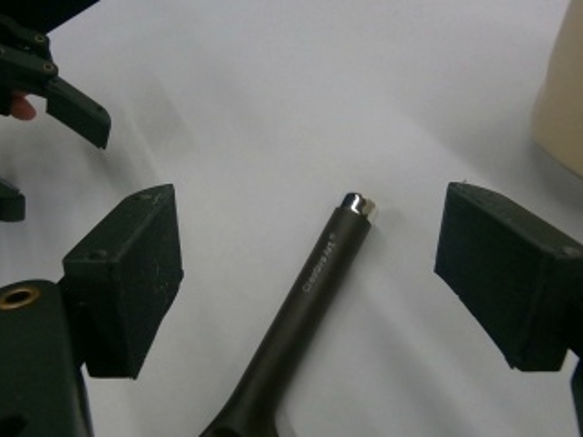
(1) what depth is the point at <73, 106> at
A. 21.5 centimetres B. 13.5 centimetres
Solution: A
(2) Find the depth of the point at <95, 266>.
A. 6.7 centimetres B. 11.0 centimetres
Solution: A
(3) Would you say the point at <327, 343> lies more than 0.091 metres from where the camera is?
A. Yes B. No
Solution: A
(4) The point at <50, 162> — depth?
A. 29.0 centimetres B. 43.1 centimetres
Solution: A
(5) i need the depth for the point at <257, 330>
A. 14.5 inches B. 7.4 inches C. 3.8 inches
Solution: B
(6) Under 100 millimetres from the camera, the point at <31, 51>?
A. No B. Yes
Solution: A
